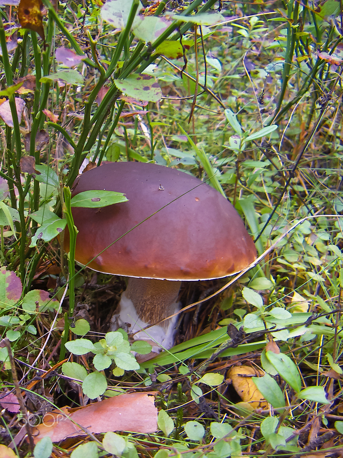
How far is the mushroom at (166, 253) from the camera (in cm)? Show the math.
Opposite edges: (105, 164), (223, 277)
Actual span ≈ 8.3 cm
Span in the image = √((223 − 105)² + (277 − 164)²) = 163 px
Focal length ≈ 430 px
Distance = focal length × actual span / span in the image = 430 × 8.3 / 163 = 21.9 cm
